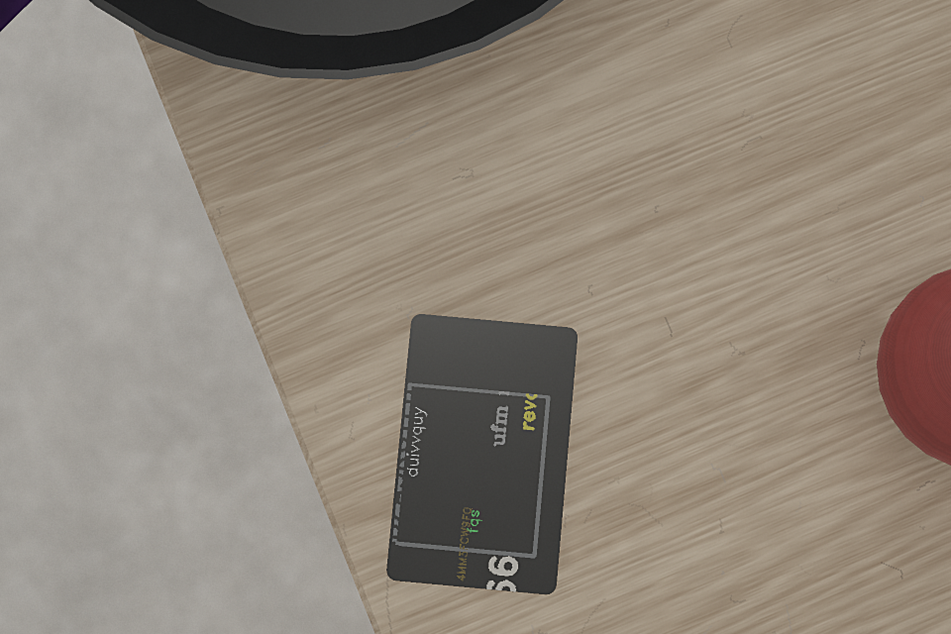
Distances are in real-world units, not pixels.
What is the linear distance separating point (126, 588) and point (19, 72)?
0.392 metres

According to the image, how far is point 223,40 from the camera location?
0.692m

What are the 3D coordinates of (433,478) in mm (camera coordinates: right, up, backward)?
(-13, -52, -697)

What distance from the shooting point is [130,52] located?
5.350ft

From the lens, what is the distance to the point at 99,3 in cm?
67.8

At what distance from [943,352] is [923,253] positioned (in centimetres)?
6.9

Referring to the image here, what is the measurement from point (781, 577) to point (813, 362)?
70 mm

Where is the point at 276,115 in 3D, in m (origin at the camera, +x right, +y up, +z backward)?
(-0.065, 0.066, -0.719)

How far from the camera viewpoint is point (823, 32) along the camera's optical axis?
72.3 centimetres

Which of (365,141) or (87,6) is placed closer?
(365,141)

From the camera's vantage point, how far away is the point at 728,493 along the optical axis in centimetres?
69.6

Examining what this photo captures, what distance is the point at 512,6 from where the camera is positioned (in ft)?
2.275

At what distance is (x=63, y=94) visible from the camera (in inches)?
63.98

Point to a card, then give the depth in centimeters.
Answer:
(482, 454), 69.8 centimeters

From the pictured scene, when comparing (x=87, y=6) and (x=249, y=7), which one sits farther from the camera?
(x=87, y=6)

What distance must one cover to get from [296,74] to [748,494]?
7.66 inches

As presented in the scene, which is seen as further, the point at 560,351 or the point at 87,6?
the point at 87,6

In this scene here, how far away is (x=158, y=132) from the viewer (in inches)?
63.78
